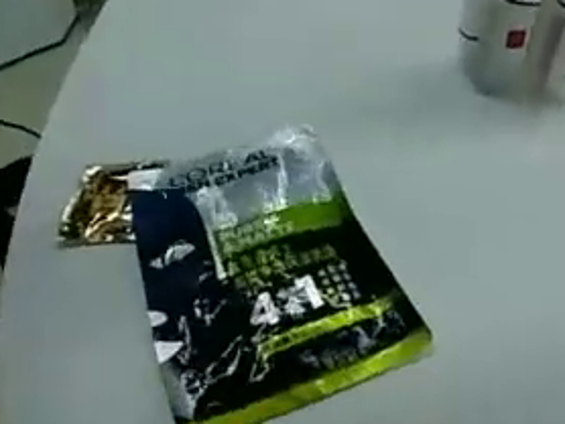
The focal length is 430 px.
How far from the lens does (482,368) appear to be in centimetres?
15.9

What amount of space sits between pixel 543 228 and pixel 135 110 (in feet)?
0.940

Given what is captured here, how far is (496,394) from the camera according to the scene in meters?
0.150

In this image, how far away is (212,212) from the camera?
22.6 centimetres

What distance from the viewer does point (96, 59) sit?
1.225 feet

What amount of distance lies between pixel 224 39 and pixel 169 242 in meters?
0.222

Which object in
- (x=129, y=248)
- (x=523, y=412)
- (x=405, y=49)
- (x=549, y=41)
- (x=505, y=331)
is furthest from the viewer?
(x=405, y=49)

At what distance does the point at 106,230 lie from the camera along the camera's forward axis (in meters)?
0.231

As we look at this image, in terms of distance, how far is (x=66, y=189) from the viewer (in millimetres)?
258

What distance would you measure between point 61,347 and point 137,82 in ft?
0.723

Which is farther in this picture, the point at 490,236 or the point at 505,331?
the point at 490,236

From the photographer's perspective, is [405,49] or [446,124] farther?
[405,49]

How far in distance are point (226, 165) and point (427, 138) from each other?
0.124 meters

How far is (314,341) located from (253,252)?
5.4cm

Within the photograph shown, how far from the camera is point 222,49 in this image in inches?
13.78

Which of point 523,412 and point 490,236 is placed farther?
point 490,236

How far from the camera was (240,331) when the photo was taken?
0.597ft

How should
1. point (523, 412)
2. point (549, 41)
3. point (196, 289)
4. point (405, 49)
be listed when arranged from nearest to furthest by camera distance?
point (523, 412) < point (196, 289) < point (549, 41) < point (405, 49)

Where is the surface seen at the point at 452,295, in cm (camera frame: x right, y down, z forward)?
(7.7, 3.9, 18.4)

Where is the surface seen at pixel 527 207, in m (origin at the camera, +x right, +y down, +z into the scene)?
(0.136, -0.004, 0.213)

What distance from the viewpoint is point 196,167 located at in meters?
0.254

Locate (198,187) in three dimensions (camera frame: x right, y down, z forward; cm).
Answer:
(-4.8, -1.4, 24.1)

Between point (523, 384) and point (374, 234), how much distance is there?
0.102 metres
